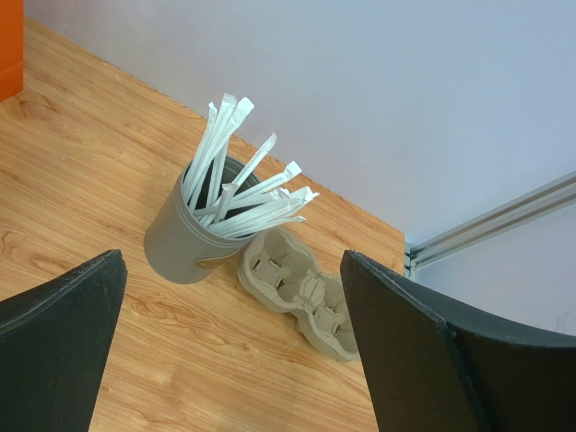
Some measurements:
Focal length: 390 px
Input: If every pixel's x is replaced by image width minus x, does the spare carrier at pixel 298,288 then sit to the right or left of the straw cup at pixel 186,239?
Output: left
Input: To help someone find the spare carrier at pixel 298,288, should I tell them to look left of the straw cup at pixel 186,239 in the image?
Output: no
